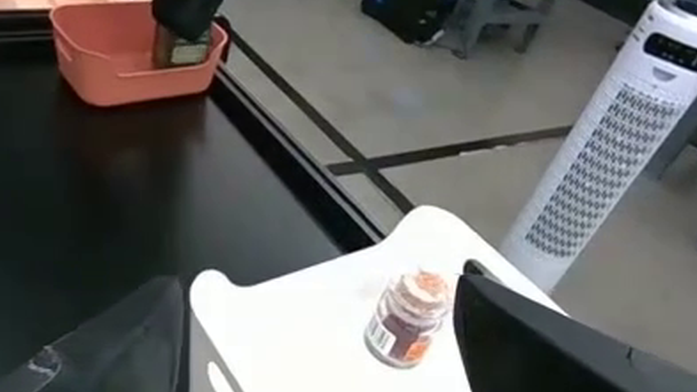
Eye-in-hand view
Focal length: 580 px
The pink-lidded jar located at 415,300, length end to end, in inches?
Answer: ~2.6 in
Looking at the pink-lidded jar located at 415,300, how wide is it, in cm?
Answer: ~3.7 cm
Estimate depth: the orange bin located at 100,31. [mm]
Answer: ~580 mm
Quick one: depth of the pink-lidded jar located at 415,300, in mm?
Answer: ~343 mm
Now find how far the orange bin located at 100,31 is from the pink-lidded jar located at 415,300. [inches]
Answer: ~16.6 in
